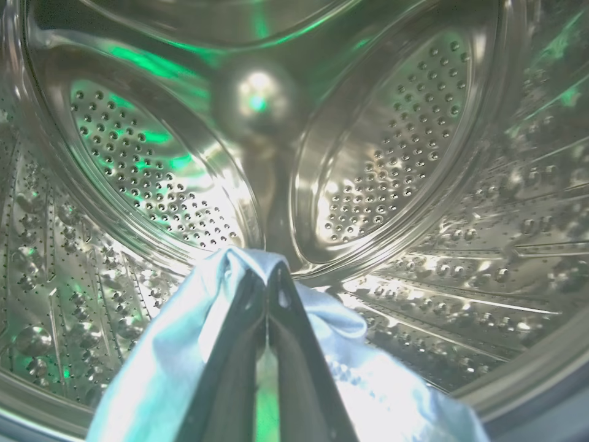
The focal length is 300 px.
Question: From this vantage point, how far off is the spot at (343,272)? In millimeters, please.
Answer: 407 mm

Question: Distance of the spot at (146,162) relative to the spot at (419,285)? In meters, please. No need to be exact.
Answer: 0.34 m

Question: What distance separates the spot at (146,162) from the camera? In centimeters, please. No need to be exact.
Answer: 35 cm

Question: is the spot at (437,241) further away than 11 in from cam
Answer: yes

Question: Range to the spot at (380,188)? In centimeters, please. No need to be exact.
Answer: 37 cm

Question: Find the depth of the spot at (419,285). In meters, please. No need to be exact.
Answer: 0.33 m

